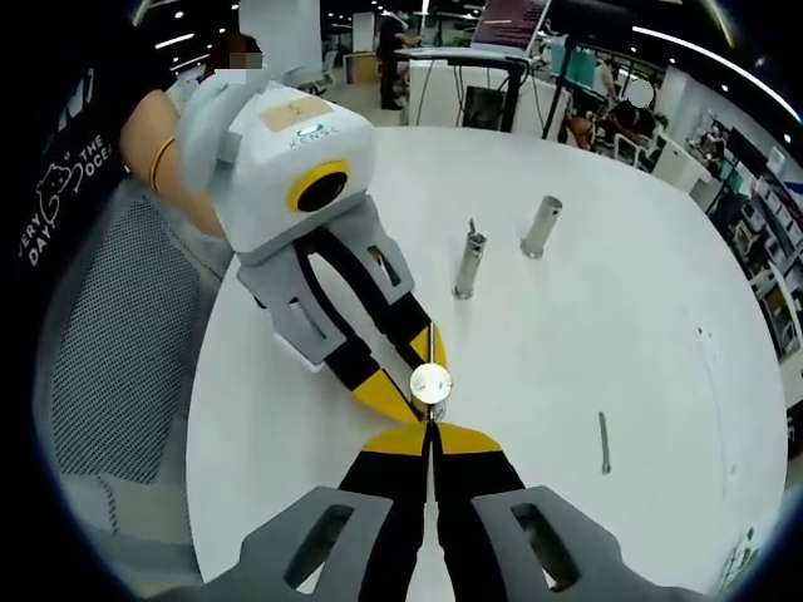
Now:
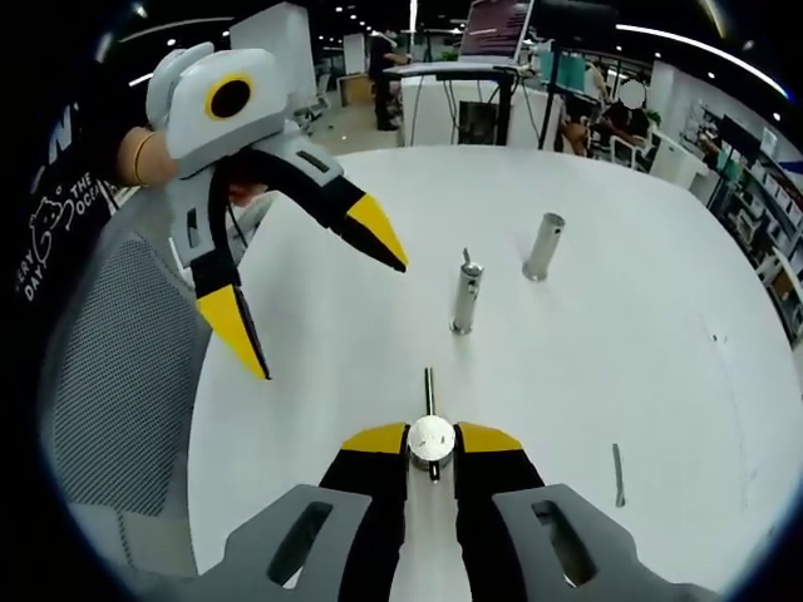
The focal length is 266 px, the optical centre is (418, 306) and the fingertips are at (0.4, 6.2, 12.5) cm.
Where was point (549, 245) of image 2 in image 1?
[547, 224]
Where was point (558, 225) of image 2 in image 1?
[556, 207]
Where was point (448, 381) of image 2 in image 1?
[449, 338]
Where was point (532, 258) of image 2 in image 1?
[530, 237]
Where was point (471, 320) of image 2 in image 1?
[472, 286]
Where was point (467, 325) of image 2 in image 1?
[468, 290]
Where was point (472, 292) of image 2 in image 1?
[476, 257]
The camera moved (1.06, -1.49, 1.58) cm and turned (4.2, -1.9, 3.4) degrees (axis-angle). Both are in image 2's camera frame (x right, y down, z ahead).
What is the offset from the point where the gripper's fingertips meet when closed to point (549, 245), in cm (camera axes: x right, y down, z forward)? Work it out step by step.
Same point in image 1: (547, 224)
Lens distortion: too large to triangulate
Estimated depth ≈ 20.0 cm
Right of the camera ≈ 11.0 cm
Down from the camera ≈ -5.1 cm
From the fingertips = (right, down, depth) - fingertips = (11.0, -5.1, 20.0) - (0.4, 6.2, 12.5) = (10.6, -11.3, 7.5) cm
Between the fingers? no
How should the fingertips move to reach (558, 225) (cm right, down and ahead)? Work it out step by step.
Same point in image 1: (556, 207)
Lens distortion: too large to triangulate
Estimated depth ≈ 18.4 cm
Right of the camera ≈ 11.2 cm
Down from the camera ≈ -6.5 cm
From the fingertips = (right, down, depth) - fingertips = (11.2, -6.5, 18.4) - (0.4, 6.2, 12.5) = (10.8, -12.7, 5.9) cm
Between the fingers? no
